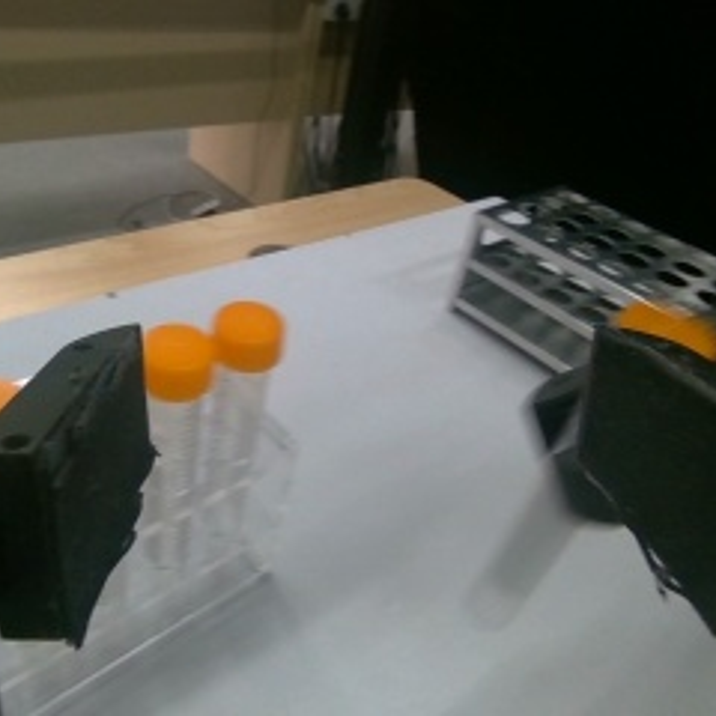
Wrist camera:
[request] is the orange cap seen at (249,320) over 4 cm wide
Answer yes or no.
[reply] No
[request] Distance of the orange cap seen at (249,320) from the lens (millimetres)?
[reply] The orange cap seen at (249,320) sits about 184 mm away.
